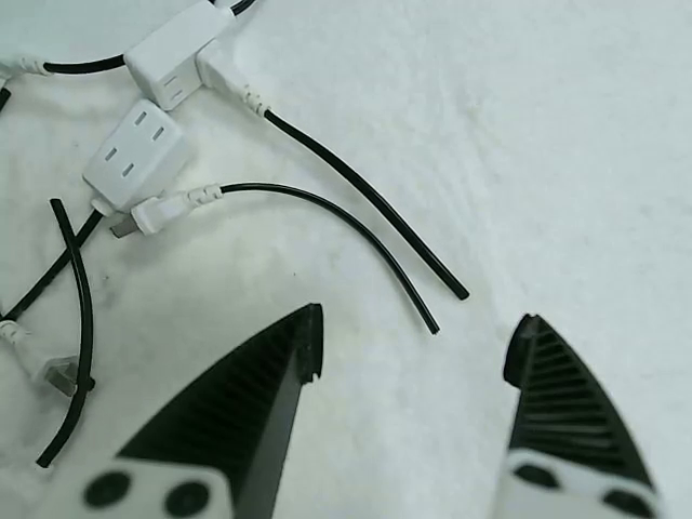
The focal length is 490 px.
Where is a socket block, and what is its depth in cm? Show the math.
Position in the image: (135, 151)
Edge pixels: (107, 201), (172, 119)
Apparent size = √((172 - 107)² + (201 - 119)²) = 105 px
Real size ≈ 4.8 cm
Distance = focal length · real size / apparent size = 490 · 4.8 / 105 = 22.4 cm
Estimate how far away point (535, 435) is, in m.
0.086
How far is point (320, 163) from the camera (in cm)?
23.5
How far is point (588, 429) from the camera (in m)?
0.087
